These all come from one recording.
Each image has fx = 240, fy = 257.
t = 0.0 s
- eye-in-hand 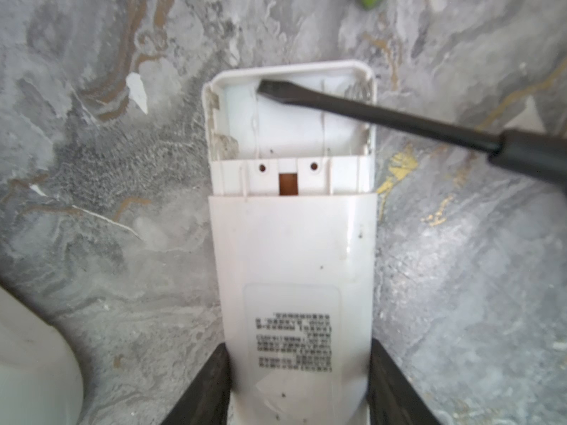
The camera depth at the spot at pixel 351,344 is 78 mm.
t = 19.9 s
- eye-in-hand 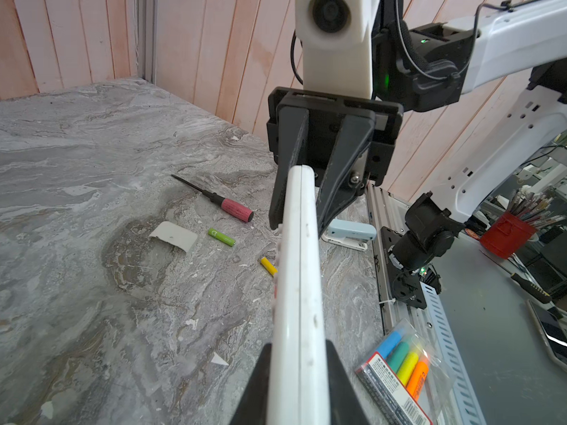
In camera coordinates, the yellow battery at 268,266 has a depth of 363 mm.
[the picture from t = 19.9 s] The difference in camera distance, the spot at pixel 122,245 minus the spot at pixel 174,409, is 97 mm.
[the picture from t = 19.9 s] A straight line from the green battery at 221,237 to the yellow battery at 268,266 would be 84 mm long.
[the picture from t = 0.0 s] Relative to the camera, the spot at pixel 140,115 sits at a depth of 93 mm.
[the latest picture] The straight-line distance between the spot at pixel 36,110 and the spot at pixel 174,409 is 512 mm.
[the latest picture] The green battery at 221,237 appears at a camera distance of 371 mm.
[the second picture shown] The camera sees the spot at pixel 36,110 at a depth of 437 mm.
